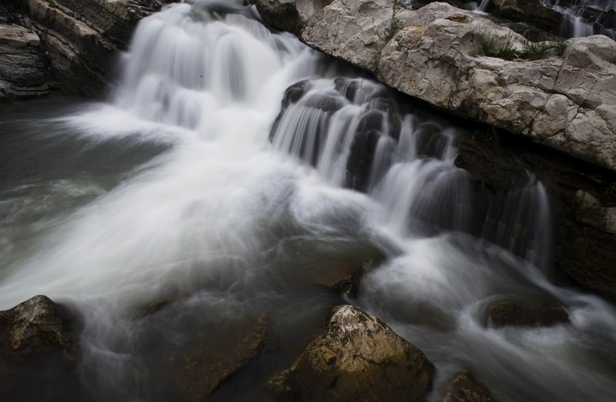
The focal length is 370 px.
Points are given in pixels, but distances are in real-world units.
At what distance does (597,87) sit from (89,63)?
1025 centimetres

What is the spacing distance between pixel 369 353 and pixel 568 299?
124 inches

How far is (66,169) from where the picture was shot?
22.0 feet

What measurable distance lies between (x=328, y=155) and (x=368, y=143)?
0.79 metres

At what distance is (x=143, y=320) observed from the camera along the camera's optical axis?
12.5 ft

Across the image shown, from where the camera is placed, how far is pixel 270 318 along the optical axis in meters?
3.91

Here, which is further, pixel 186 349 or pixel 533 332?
pixel 533 332

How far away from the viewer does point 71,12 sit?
9.30 meters

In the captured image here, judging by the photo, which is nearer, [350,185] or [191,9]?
[350,185]

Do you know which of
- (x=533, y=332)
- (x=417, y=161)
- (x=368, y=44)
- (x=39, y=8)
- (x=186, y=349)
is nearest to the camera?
(x=186, y=349)

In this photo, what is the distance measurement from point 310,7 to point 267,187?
516 centimetres

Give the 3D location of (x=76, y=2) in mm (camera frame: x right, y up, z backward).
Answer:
(-5735, 4913, -9250)

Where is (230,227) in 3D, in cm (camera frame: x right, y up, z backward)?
(-112, -39, -539)

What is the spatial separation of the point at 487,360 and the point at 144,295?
369 cm

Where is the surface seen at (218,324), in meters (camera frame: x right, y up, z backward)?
(-0.90, -1.24, -3.75)

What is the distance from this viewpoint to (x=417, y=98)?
6.43 m

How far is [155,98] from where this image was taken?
8.88m

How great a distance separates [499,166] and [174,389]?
4.78m

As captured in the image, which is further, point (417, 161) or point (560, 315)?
point (417, 161)

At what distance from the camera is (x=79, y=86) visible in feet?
31.8

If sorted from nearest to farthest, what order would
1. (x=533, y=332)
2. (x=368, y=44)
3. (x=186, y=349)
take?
(x=186, y=349), (x=533, y=332), (x=368, y=44)

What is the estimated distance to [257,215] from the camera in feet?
18.8

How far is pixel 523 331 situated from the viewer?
4164mm
